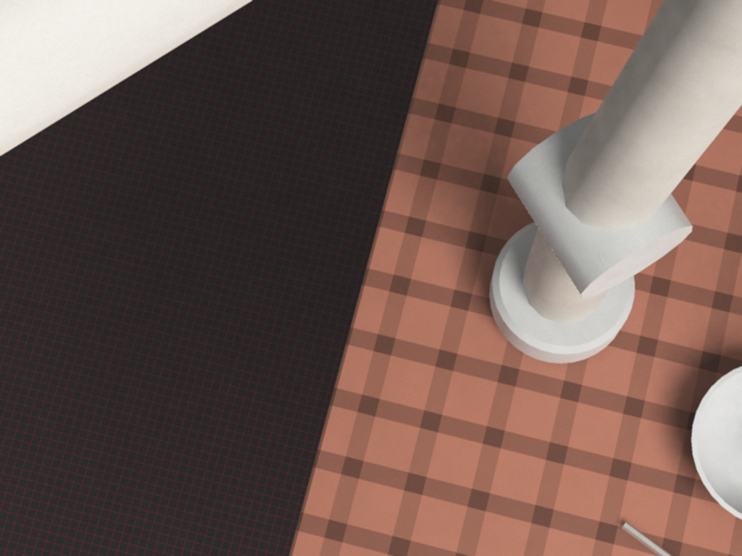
Now find how far the spot at pixel <568, 292> is from the spot at pixel <738, 461>. [mm] Leave out the unit.
Answer:
173
distance camera the spot at pixel <738, 461>
[mm] Leave out the unit.
Answer:
957
Which lies at the greater depth: the spot at pixel <568, 292> or the spot at pixel <267, 68>?
Answer:
spot at pixel <267, 68>
